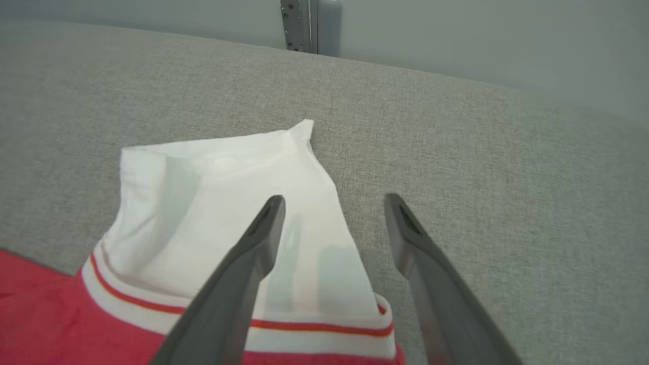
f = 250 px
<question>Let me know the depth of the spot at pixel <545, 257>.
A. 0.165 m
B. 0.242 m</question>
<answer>A.</answer>
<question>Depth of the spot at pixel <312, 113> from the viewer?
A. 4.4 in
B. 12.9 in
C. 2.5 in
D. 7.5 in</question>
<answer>D.</answer>
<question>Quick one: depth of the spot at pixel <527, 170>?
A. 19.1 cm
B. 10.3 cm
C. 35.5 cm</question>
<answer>A.</answer>
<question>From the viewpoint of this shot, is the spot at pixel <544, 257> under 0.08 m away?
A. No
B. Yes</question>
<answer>A.</answer>
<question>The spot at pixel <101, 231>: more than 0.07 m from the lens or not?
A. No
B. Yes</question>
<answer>B.</answer>
